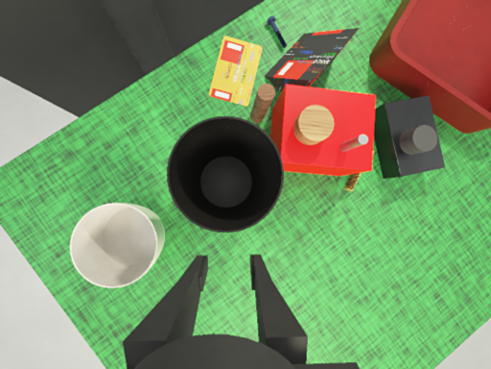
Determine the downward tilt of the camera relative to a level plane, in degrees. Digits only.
85
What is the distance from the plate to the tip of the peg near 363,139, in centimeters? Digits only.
3.5
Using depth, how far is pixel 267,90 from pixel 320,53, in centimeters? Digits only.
9.5
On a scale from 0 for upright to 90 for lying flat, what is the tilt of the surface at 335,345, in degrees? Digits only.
90
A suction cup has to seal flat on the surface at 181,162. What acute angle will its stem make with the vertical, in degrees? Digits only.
87
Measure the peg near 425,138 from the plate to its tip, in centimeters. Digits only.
2.1
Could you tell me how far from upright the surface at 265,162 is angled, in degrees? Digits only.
5
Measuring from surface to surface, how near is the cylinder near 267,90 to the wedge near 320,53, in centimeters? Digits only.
3.9
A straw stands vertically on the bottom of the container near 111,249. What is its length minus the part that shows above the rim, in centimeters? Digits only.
5.0
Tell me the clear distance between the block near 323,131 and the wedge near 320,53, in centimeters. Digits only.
1.0
